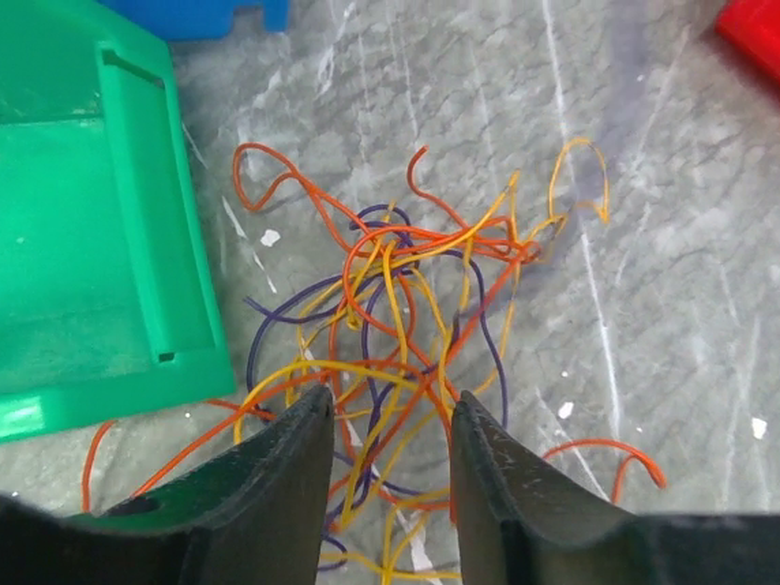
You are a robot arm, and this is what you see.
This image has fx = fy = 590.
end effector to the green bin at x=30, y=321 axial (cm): 4.6
